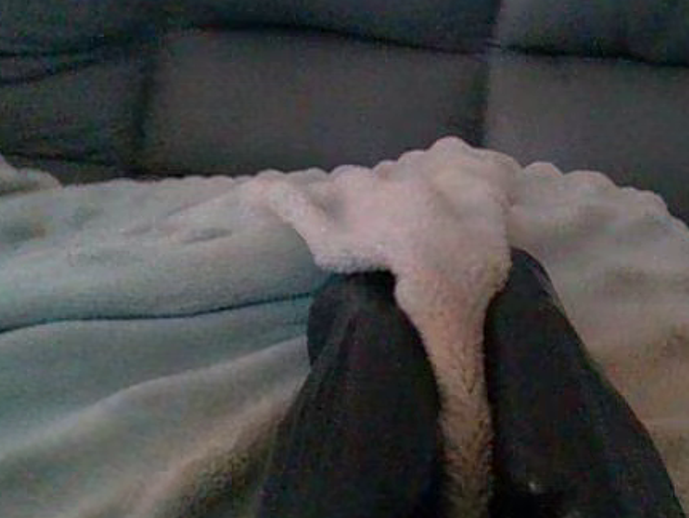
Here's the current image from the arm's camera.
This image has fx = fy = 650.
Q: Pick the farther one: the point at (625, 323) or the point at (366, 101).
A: the point at (366, 101)
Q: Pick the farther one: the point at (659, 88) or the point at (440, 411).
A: the point at (659, 88)
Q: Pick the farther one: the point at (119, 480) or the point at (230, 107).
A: the point at (230, 107)
